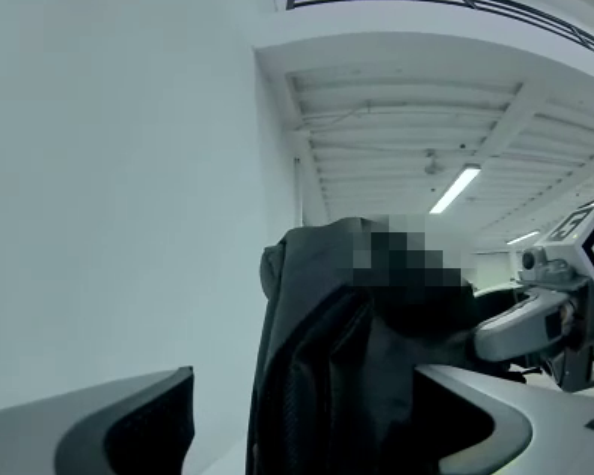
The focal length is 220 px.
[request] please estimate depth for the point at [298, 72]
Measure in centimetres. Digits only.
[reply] 154.4
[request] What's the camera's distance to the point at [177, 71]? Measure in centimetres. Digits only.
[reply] 52.5
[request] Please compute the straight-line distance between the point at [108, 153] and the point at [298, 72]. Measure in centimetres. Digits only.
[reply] 165.4
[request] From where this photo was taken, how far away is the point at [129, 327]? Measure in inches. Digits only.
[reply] 13.5
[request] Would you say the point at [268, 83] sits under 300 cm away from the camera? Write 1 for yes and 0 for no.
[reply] 1
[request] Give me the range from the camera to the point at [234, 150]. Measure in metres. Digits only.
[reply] 0.876
